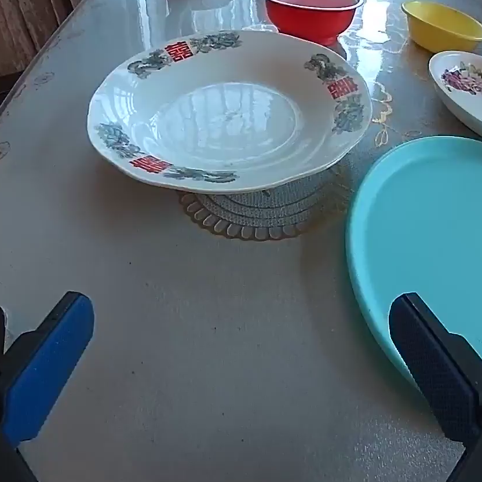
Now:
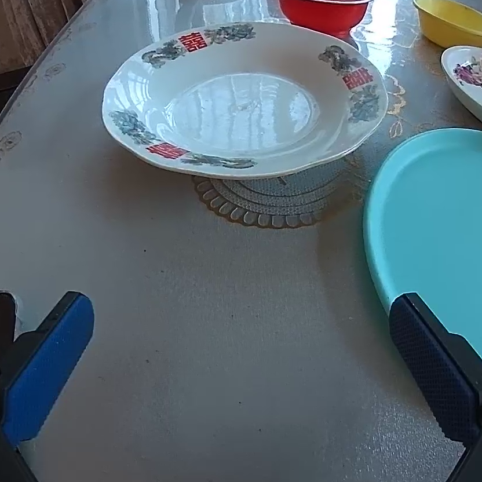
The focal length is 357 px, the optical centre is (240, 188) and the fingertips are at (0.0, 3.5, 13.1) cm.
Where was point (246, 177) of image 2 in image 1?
[228, 191]
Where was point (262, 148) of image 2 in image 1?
[246, 159]
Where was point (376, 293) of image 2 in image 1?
[358, 305]
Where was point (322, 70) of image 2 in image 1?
[308, 79]
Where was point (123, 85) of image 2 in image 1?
[108, 98]
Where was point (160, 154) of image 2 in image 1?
[143, 168]
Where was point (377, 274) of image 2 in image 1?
[359, 285]
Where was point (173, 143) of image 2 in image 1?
[157, 157]
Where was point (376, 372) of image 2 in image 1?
[358, 383]
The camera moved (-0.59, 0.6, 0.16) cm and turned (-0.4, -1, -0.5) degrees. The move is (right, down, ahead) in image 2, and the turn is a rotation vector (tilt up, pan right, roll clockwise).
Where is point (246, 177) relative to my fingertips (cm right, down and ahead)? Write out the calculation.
In image 1: (228, 191)
Lens distortion: small
Without the rotation = (228, 191) rotated by (0.4, 1, 0.5) degrees = (234, 188)
Parallax in x = 234 - 246 = -12 px
Pixels from centre = 234 - 240 = -6 px
Depth = (focal length * move right - pixels from centre * move ahead) / parallax = (357 * (-0.59) - (-6) * 0.16) / (-12) = (-210.63 - (-0.96)) / (-12) = -209.67 / (-12) = 17.5 cm
Right of the camera = (x - centre x) * depth / focal length = (246 - 240) * 17.5 / 357 = 0.3 cm
Down from the camera = (y - centre y) * depth / focal length = (177 - 188) * 17.5 / 357 = -0.5 cm
Offset = (right, down, depth) - fingertips = (0.3, -0.5, 17.5) - (0.0, 3.5, 13.1) = (0.3, -4.0, 4.4) cm
Would the fingertips close on that exact spot? no
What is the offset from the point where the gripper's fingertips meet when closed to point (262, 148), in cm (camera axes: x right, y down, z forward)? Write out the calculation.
In image 1: (246, 159)
Lens distortion: small
Without the rotation = (246, 159) rotated by (0.4, 1, 0.5) degrees = (253, 157)
Parallax in x = 253 - 262 = -9 px, too small to triangulate
Depth: about 23.2 cm
Right of the camera = (x - centre x) * depth / focal length = (262 - 240) * 23.2 / 357 = 1.4 cm
Down from the camera = (y - centre y) * depth / focal length = (148 - 188) * 23.2 / 357 = -2.6 cm
Offset = (right, down, depth) - fingertips = (1.4, -2.6, 23.2) - (0.0, 3.5, 13.1) = (1.4, -6.1, 10.1) cm
Would the fingertips close on that exact spot? no
